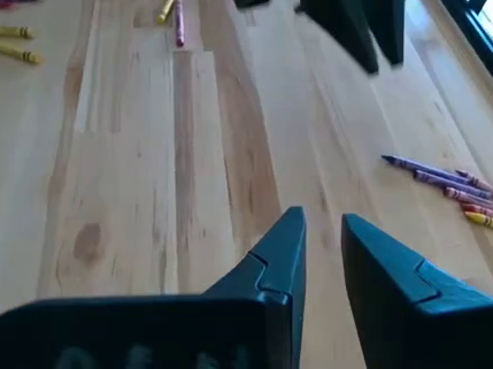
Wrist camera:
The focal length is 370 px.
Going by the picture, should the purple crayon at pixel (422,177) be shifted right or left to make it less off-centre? Left.
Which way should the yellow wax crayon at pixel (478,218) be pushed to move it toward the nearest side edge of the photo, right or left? Right.
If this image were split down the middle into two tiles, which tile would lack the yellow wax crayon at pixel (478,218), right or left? Left.
